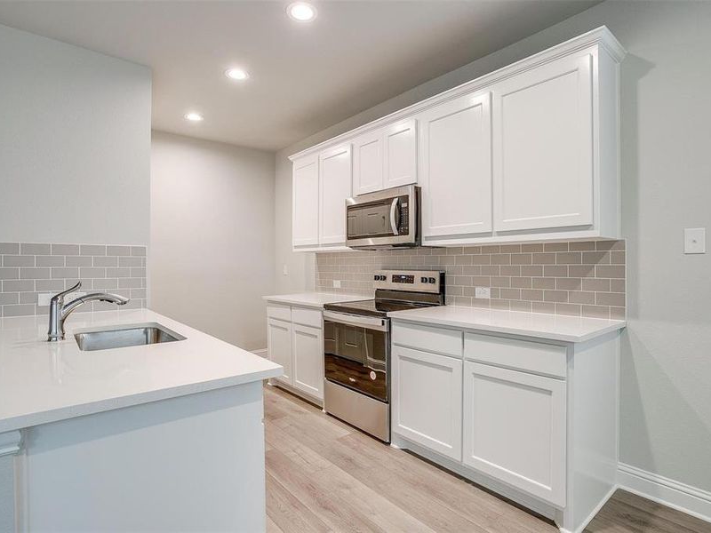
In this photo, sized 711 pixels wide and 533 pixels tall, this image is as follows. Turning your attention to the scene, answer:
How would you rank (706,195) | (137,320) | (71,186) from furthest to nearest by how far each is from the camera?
(71,186) → (137,320) → (706,195)

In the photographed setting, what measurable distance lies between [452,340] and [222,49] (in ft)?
7.85

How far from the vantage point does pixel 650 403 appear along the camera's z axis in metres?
2.02

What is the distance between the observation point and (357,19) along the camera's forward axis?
7.68 feet

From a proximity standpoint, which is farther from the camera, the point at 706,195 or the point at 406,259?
the point at 406,259

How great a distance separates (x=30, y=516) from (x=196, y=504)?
370 millimetres

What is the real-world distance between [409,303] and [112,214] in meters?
2.25

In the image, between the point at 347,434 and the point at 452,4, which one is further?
the point at 347,434

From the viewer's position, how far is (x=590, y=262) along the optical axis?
2.21 m

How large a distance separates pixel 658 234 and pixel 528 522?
1.55m

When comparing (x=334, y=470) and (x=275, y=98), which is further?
(x=275, y=98)

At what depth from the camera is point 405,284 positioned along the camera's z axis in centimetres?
325

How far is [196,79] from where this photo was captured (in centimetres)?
313

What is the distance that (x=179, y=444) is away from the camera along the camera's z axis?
110cm

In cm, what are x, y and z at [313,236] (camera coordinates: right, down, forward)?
(-40, -28, 383)

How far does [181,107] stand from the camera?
366 centimetres

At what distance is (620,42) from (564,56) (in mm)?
403

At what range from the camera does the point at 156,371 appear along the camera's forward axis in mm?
1176

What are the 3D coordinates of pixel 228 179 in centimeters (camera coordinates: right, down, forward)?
(-149, -102, 476)

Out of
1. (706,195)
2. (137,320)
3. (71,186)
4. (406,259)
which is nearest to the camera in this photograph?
(706,195)

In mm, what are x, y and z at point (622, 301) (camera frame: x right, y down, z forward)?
(1421, 187, 2099)

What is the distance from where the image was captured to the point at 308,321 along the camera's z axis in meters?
3.40

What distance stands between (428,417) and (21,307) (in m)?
2.53
